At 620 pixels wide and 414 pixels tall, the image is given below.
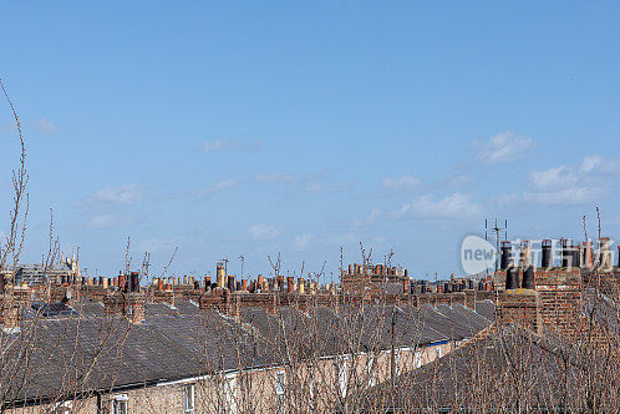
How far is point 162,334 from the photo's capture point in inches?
1090

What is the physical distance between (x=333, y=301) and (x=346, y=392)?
1.79 m

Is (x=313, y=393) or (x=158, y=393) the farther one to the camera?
(x=158, y=393)

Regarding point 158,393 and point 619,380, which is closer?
point 619,380

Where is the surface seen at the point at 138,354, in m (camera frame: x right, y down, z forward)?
(-4.44, 3.83, 24.75)

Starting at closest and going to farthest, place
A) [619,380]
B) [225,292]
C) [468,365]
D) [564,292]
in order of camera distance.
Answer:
[619,380]
[468,365]
[564,292]
[225,292]

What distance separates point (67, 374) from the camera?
860cm

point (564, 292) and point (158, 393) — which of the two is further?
point (158, 393)

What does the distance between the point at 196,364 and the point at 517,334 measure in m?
14.5

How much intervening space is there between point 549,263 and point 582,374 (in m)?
26.6

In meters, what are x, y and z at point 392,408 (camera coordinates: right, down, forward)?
(1.00, 2.42, 11.65)

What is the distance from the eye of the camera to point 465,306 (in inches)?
1855

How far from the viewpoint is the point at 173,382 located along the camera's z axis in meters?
24.6

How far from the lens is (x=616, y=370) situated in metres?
10.5

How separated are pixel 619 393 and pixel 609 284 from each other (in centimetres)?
366

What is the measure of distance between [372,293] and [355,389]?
505 centimetres

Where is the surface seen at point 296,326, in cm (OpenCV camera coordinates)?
(-16, 150, 1217)

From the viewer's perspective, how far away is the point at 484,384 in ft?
37.4

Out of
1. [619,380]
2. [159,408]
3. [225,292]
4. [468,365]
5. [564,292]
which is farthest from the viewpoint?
[225,292]

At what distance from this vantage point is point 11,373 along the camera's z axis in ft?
27.8

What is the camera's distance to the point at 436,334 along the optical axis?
1386 inches

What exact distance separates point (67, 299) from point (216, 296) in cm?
643

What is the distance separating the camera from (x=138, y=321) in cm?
2741
